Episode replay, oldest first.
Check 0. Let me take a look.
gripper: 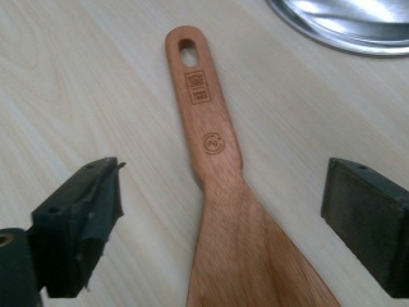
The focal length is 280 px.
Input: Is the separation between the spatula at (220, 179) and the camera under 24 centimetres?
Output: yep
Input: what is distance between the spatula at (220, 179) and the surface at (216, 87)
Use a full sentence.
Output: The real-world distance between the spatula at (220, 179) and the surface at (216, 87) is approximately 5.0 centimetres.
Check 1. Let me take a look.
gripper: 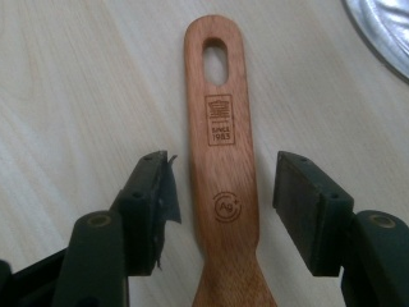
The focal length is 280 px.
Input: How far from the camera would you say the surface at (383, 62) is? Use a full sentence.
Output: Seen from the camera, the surface at (383, 62) lies at a depth of 12.4 centimetres.
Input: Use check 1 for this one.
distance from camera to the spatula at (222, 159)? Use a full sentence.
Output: The z-distance from the camera to the spatula at (222, 159) is 10.7 centimetres.
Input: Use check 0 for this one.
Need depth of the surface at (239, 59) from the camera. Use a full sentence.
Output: From where the picture was taken, the surface at (239, 59) is about 16.6 centimetres away.
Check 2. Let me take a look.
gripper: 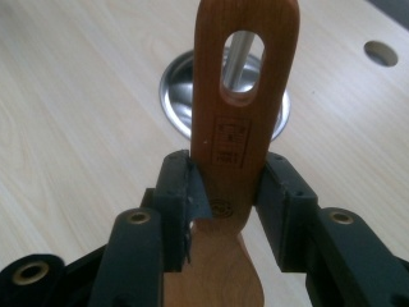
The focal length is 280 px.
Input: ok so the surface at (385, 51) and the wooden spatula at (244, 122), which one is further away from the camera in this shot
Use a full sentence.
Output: Of the surface at (385, 51) and the wooden spatula at (244, 122), the one sitting further away is the surface at (385, 51).
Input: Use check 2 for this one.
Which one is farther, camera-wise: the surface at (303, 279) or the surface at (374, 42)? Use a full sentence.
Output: Of the surface at (303, 279) and the surface at (374, 42), the one with the larger depth is the surface at (374, 42).
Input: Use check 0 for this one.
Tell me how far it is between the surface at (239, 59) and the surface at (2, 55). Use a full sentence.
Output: From the surface at (239, 59) to the surface at (2, 55) it is 14.8 centimetres.
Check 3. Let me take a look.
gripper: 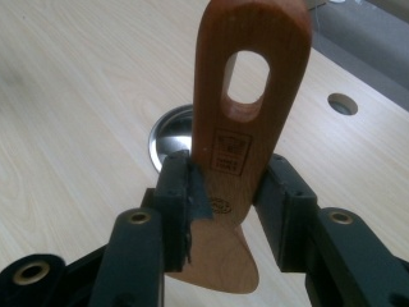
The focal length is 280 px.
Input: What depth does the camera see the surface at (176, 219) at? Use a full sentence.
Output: From the lens, the surface at (176, 219) is about 7.3 centimetres away.
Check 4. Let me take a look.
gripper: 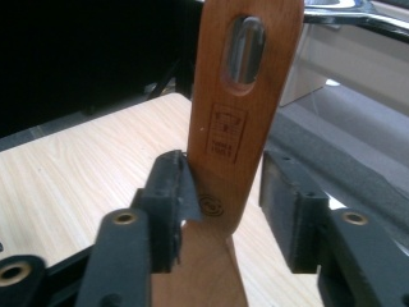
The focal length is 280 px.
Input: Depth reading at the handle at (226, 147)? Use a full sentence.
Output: Measured from the camera, the handle at (226, 147) is 8.9 centimetres away.
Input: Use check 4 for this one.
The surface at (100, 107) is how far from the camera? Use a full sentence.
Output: The distance between the lens and the surface at (100, 107) is 139.6 centimetres.
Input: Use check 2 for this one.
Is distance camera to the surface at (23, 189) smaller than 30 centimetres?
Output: yep
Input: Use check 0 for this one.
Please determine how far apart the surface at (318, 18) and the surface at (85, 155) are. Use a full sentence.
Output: The Euclidean distance from the surface at (318, 18) to the surface at (85, 155) measures 16.0 centimetres.
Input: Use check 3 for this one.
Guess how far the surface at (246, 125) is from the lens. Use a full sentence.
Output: The surface at (246, 125) has a depth from the camera of 8.0 centimetres.
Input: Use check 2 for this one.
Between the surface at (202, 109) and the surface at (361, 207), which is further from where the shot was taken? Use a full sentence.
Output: Out of the surface at (361, 207) and the surface at (202, 109), the one further from the camera is the surface at (361, 207).
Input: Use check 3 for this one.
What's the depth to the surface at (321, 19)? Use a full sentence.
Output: The z-distance from the camera to the surface at (321, 19) is 194.8 centimetres.
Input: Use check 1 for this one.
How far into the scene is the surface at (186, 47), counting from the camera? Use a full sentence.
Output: The surface at (186, 47) sits 11.3 centimetres from the camera.
